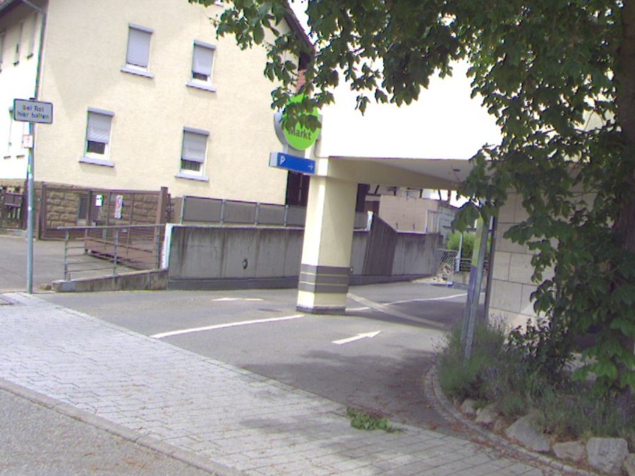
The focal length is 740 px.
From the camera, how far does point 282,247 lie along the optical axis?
19.6 meters

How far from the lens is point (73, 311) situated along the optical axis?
35.4ft

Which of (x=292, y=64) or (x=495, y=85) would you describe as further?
(x=495, y=85)

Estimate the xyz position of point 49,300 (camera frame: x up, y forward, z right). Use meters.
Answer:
(-0.90, 11.52, -3.97)

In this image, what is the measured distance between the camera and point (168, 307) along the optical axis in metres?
12.3

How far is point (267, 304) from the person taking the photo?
15.1 m

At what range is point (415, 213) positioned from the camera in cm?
3415

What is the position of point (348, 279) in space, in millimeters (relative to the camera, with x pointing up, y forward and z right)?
(-809, 14945, 649)

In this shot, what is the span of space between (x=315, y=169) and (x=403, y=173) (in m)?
2.58

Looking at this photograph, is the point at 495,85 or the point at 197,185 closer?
the point at 495,85

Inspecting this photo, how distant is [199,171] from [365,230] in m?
6.51

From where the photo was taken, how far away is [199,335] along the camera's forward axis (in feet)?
32.7

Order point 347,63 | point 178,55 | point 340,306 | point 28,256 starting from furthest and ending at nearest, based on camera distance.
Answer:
point 178,55 > point 28,256 > point 340,306 > point 347,63

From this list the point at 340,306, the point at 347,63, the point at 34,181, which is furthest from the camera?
the point at 34,181

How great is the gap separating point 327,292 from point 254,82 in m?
15.2

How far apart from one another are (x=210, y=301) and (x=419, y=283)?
1698cm

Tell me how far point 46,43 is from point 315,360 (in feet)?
60.7

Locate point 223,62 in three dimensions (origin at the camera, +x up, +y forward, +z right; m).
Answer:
(6.08, 27.25, -3.36)

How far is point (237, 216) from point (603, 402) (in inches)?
486

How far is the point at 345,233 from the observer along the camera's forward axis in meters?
14.7

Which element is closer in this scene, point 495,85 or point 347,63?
point 347,63

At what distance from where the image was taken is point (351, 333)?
12.0 meters

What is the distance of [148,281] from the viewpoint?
1462 cm
